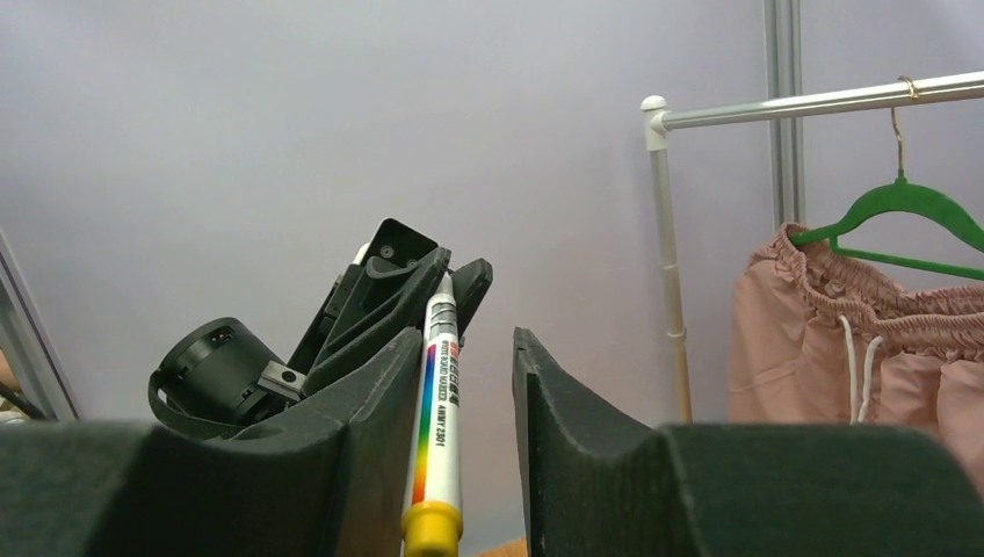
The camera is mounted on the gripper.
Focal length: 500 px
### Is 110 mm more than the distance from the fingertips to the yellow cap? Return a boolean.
True

